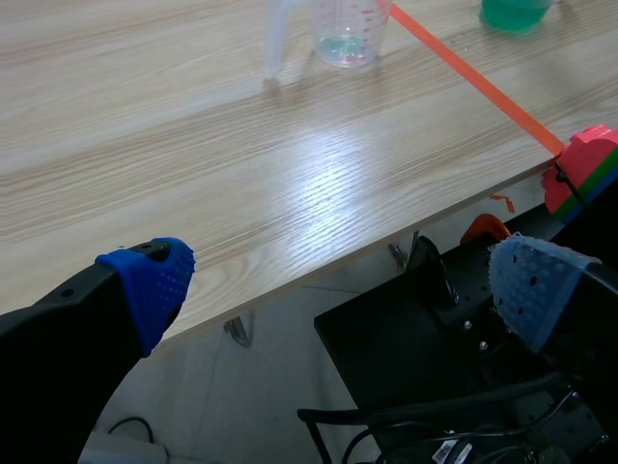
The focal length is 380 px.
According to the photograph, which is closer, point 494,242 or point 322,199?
point 322,199

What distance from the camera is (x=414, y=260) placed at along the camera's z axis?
54.5 centimetres

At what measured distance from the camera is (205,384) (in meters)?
0.916

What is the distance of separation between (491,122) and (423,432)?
1.093 feet

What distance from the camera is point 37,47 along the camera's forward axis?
419 mm

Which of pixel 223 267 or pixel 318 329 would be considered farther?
pixel 318 329

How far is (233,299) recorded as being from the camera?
268 mm

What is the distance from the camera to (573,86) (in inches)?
15.62

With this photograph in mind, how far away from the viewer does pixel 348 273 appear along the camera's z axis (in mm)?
1071

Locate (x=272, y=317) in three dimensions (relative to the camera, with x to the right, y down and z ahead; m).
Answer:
(-0.104, 0.205, 1.002)

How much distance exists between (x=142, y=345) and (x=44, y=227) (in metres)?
0.266

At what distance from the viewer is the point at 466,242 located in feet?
1.815

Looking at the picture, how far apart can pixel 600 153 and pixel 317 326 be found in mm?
358

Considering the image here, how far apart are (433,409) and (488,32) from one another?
0.439m

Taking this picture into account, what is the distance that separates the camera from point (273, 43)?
1.198 feet

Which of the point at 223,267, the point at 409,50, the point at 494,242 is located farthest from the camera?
the point at 494,242

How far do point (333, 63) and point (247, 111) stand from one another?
0.112m

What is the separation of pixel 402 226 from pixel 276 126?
0.503 feet

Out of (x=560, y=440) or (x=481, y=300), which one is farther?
(x=481, y=300)

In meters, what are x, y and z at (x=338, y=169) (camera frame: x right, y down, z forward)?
(0.023, -0.061, 0.332)

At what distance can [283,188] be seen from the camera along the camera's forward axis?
0.320m

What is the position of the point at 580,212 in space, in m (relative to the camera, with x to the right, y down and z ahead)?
(0.236, -0.024, 0.330)

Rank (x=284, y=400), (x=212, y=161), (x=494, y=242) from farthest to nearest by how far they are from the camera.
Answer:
(x=284, y=400)
(x=494, y=242)
(x=212, y=161)
